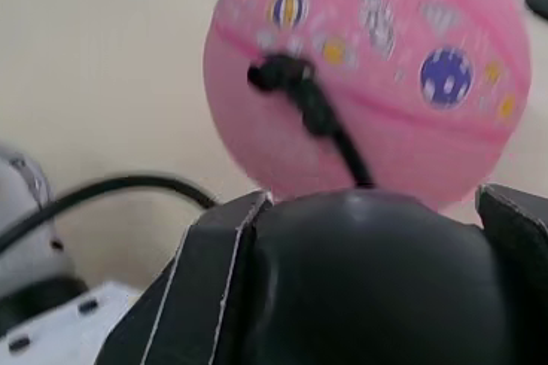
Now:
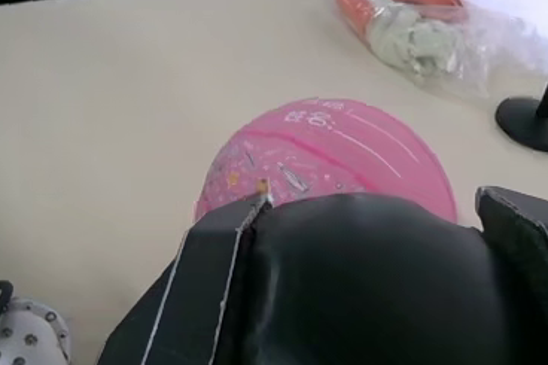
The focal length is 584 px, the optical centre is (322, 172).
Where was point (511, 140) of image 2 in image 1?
[546, 21]
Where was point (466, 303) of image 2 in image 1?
on the gripper
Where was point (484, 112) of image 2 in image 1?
out of view
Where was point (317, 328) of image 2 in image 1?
on the gripper
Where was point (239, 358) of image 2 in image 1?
on the gripper
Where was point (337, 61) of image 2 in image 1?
out of view
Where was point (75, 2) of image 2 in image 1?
out of view
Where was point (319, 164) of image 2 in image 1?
out of view
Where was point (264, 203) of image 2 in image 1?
on the gripper
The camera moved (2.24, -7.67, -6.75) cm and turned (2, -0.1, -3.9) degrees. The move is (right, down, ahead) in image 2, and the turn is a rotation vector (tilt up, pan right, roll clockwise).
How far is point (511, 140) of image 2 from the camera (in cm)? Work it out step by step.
Same point in image 1: (546, 21)
Lens distortion: small
Without the rotation = (546, 21) rotated by (-2, 0.1, 3.9) degrees = (554, 58)
Disparity in y = 58 - 140 = -82 px
Pixels from centre = 58 - 172 = -114 px
Depth = (focal length × move down - pixels from centre × move ahead) / disparity = (584 × (-7.67) - (-114) × (-6.75)) / (-82) = (-4479.28 - 769.5) / (-82) = -5248.78 / (-82) = 64.0 cm
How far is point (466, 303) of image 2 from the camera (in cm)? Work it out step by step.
Same point in image 1: it moves with the camera, so can't triangulate
Depth ≈ 6.8 cm
